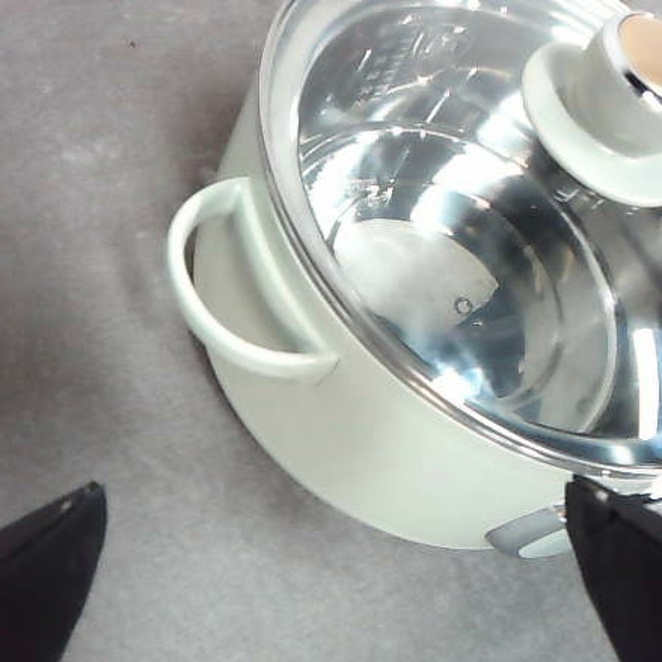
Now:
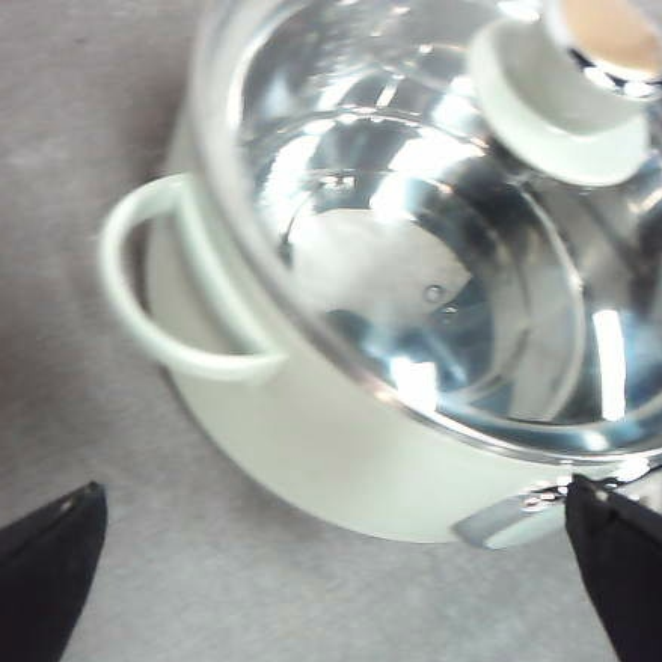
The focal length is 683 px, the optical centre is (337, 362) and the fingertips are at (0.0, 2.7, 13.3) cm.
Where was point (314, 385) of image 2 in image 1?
[364, 385]
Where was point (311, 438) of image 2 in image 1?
[355, 437]
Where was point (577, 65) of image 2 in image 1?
[633, 88]
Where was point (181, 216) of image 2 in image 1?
[242, 215]
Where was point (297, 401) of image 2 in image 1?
[345, 401]
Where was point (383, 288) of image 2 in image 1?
[420, 297]
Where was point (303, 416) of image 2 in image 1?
[349, 416]
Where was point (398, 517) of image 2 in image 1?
[435, 521]
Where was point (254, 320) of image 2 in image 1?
[308, 319]
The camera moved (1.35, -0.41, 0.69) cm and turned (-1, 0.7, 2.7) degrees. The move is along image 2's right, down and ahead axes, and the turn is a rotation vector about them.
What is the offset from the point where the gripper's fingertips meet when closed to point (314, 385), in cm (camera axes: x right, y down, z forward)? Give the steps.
In image 1: (364, 385)
Lens distortion: small
Without the rotation = (364, 385) rotated by (1, -0.7, -2.7) degrees = (356, 372)
Parallax in x = 356 - 314 = 42 px
Pixels from centre = 356 - 337 = 19 px
Depth = (focal length * move right - pixels from centre * move ahead) / parallax = (683 * 1.35 - 19 * 0.69) / 42 = (922.05 - 13.11) / 42 = 908.94 / 42 = 21.6 cm
Right of the camera = (x - centre x) * depth / focal length = (314 - 337) * 21.6 / 683 = -0.7 cm
Down from the camera = (y - centre y) * depth / focal length = (385 - 362) * 21.6 / 683 = 0.7 cm
Offset = (right, down, depth) - fingertips = (-0.7, 0.7, 21.6) - (0.0, 2.7, 13.3) = (-0.7, -2.0, 8.3) cm
Between the fingers? no
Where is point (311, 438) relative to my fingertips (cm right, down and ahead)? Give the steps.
In image 1: (355, 437)
Lens distortion: small
Without the rotation = (355, 437) rotated by (1, -0.7, -2.7) degrees = (350, 424)
Parallax in x = 350 - 311 = 39 px
Pixels from centre = 350 - 337 = 13 px
Depth = (focal length * move right - pixels from centre * move ahead) / parallax = (683 * 1.35 - 13 * 0.69) / 39 = (922.05 - 8.97) / 39 = 913.08 / 39 = 23.4 cm
Right of the camera = (x - centre x) * depth / focal length = (311 - 337) * 23.4 / 683 = -0.9 cm
Down from the camera = (y - centre y) * depth / focal length = (438 - 362) * 23.4 / 683 = 2.6 cm
Offset = (right, down, depth) - fingertips = (-0.9, 2.6, 23.4) - (0.0, 2.7, 13.3) = (-0.9, -0.1, 10.1) cm
Between the fingers? no
